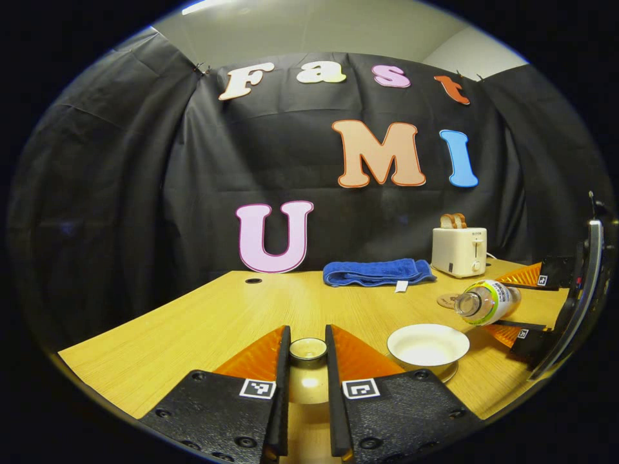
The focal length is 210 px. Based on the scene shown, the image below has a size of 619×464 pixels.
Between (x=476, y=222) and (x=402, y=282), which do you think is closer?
(x=402, y=282)

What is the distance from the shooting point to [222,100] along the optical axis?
75.6 centimetres

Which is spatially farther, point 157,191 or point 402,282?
point 157,191

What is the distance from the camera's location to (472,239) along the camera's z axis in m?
0.45

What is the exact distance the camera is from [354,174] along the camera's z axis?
72.2cm

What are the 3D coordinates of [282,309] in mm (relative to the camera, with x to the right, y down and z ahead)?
(-54, 175, 380)

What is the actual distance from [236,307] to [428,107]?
1185mm

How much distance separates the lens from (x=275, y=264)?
0.74 meters

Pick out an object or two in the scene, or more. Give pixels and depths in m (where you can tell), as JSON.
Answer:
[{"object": "uncapped water bottle", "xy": [486, 302]}, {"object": "open teacup", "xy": [428, 345]}, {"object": "white toaster", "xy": [459, 251], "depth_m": 0.473}, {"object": "round coaster", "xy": [448, 301], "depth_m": 0.331}, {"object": "folded blue towel", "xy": [378, 272], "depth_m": 0.570}, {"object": "wooden table", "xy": [187, 336], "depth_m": 0.233}]

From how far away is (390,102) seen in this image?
712 millimetres

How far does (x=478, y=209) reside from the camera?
0.66 m

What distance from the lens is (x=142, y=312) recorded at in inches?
19.73

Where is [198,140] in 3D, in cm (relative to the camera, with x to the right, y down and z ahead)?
(-47.6, -45.0, 71.2)

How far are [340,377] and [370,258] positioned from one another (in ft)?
2.25

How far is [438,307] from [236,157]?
2.856 feet

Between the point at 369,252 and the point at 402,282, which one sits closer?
the point at 402,282

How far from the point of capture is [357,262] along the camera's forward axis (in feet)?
2.18

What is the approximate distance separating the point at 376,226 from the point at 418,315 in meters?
0.47
